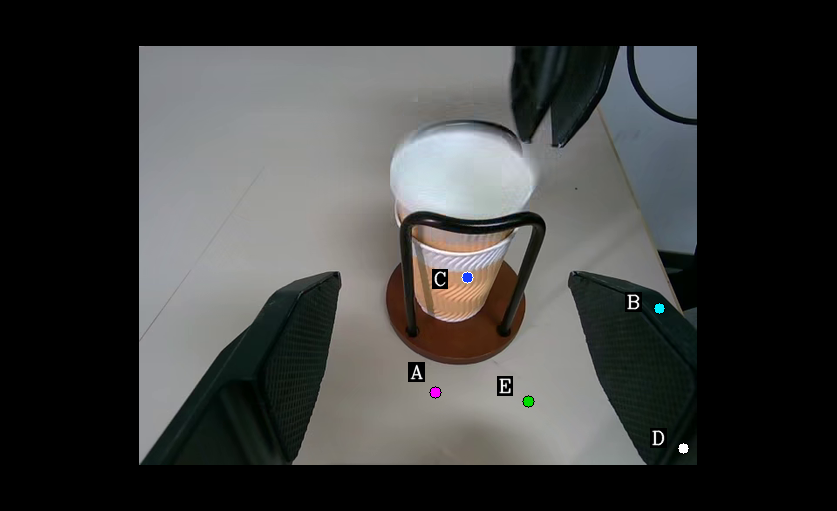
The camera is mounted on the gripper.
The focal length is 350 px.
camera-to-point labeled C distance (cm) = 19.2
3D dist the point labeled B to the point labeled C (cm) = 12.3
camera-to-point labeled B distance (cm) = 7.1
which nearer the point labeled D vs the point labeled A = point labeled D
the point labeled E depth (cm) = 21.6
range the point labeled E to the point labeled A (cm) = 5.9
